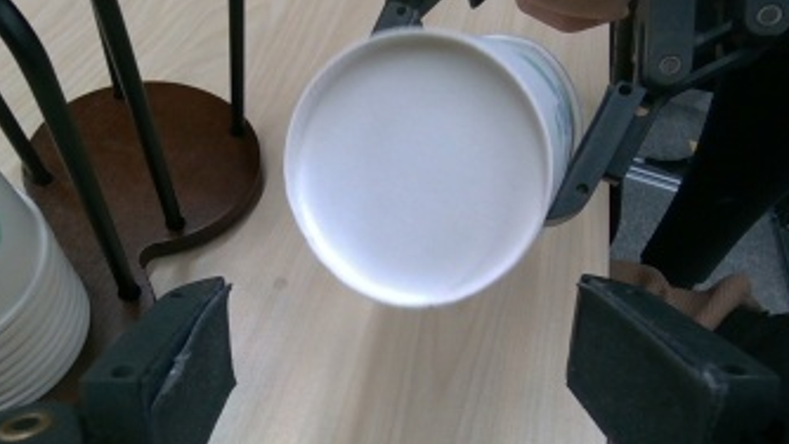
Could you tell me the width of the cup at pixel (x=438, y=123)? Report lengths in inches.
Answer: 2.0 in.
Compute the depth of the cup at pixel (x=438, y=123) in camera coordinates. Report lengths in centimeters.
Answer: 9.6 cm.
